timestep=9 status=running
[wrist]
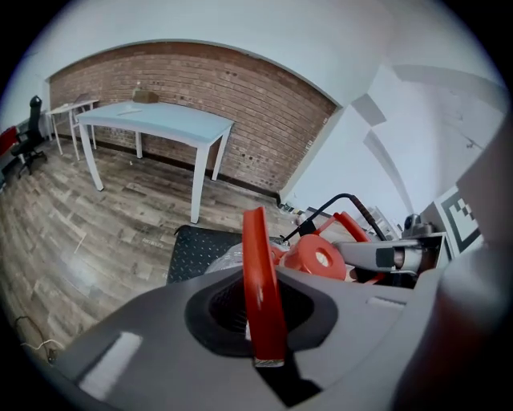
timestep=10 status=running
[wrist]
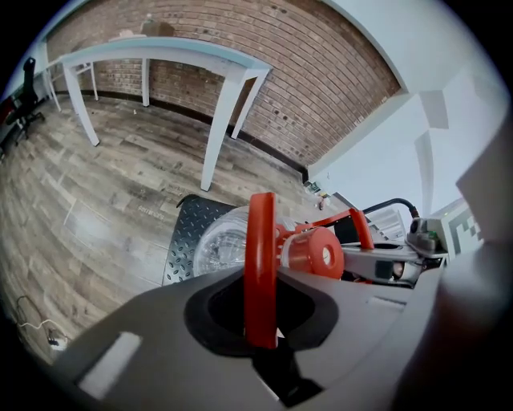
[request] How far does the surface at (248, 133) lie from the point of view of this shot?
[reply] 112.7 centimeters
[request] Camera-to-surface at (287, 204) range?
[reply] 109.5 centimeters
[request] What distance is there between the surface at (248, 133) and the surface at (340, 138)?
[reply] 93.4 centimeters
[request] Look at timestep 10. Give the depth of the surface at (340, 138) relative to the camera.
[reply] 95.7 centimeters
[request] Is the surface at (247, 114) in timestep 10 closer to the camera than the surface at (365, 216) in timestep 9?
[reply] nope
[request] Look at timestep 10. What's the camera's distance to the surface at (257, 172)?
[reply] 108.1 centimeters
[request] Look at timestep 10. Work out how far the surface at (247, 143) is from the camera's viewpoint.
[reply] 120.6 centimeters
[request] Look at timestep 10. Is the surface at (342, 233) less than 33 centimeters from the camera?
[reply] nope
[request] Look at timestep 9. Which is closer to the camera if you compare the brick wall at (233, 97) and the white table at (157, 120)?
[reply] the white table
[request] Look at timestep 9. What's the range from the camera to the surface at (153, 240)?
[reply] 71.1 centimeters
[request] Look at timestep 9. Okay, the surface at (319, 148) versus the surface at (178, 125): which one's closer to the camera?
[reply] the surface at (178, 125)
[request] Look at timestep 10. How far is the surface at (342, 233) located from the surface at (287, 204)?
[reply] 57.3 centimeters
